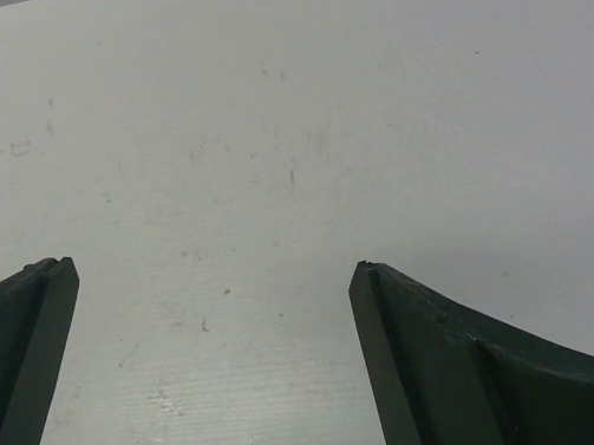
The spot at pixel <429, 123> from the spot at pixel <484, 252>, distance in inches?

4.3 inches.

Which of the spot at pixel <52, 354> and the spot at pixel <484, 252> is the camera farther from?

The spot at pixel <484, 252>.

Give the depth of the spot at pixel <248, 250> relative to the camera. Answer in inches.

14.9 inches.

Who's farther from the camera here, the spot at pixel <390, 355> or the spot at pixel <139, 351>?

The spot at pixel <139, 351>.

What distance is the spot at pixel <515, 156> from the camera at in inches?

15.2 inches.

